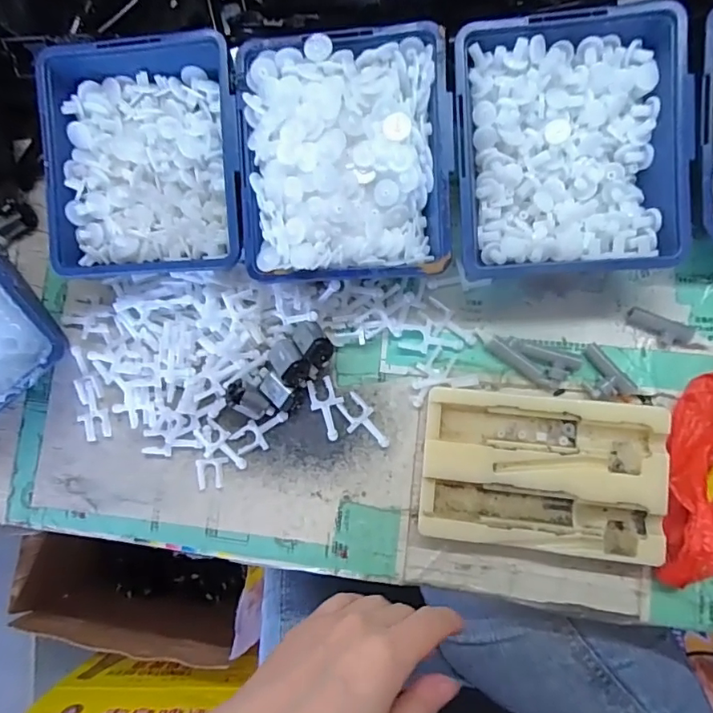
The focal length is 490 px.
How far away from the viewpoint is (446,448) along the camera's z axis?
0.976ft

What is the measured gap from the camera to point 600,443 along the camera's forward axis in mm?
290

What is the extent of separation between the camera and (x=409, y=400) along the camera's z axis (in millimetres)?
324

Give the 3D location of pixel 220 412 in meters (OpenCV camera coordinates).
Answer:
(-0.091, 0.038, 0.333)

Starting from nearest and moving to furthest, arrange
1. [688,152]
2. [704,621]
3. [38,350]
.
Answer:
[688,152] → [704,621] → [38,350]

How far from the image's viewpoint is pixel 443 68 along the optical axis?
27.4 cm

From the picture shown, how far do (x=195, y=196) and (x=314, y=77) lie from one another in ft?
0.370

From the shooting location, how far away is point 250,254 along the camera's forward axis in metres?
0.295

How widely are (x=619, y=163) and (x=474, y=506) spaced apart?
222 millimetres

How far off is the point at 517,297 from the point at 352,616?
8.24 inches

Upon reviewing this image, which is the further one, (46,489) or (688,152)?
(46,489)

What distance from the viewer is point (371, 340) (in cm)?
32.9

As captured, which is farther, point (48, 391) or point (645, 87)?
point (48, 391)

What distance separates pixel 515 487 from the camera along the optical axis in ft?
0.956

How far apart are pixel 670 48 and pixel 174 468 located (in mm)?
388

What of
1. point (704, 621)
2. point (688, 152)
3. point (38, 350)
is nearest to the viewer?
point (688, 152)

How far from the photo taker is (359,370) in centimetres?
33.1

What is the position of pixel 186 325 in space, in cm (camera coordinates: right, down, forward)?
(-11.4, -2.1, 33.1)

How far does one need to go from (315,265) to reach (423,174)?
83 mm

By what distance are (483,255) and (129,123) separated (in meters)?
0.241

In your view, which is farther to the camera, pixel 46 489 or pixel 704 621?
pixel 46 489

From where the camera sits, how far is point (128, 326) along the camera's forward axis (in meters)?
0.342

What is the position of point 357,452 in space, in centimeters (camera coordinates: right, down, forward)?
(0.1, 6.3, 32.4)
